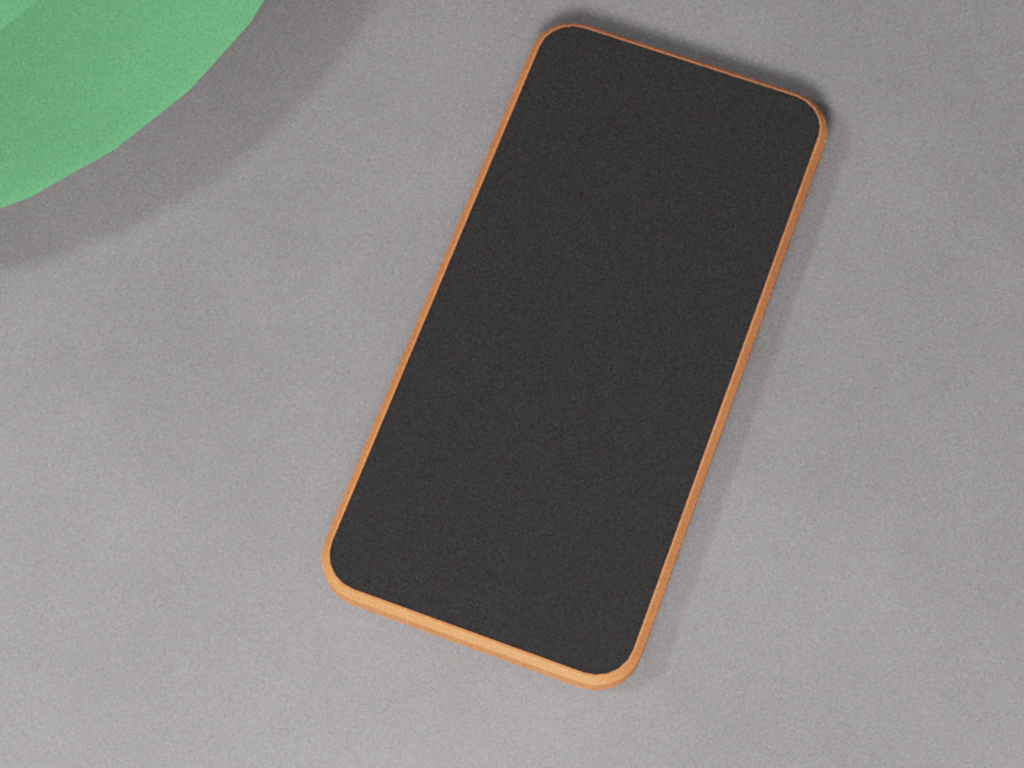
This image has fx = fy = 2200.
How wide must the gripper open to fit around the phone located at [577, 357]? Answer: approximately 7.5 cm
